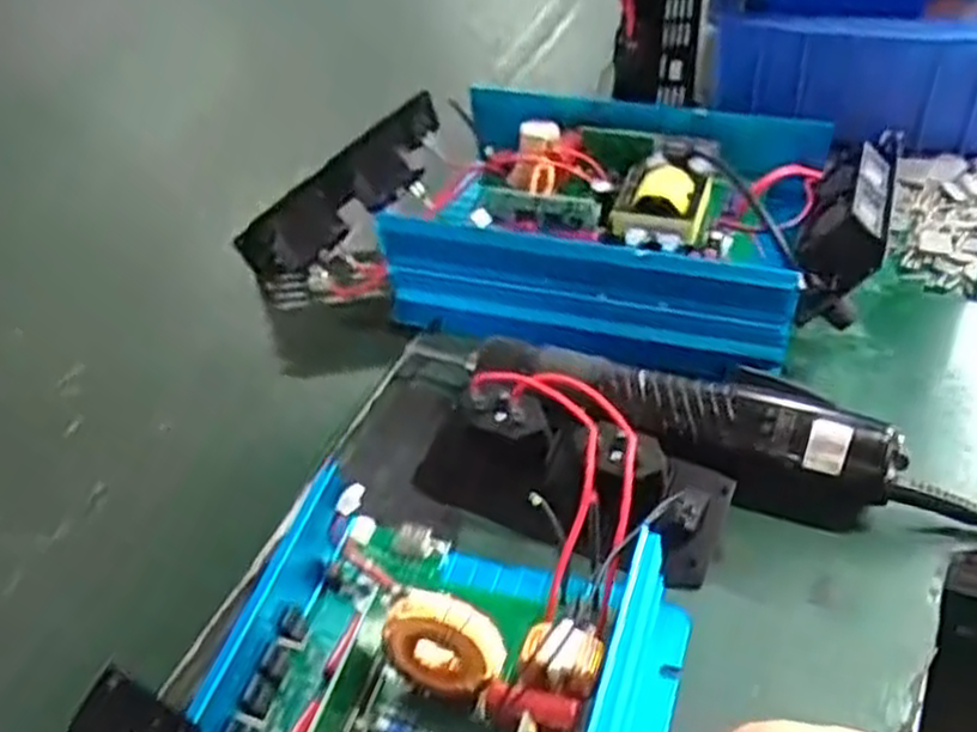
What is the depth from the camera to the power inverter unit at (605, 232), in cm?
49.9
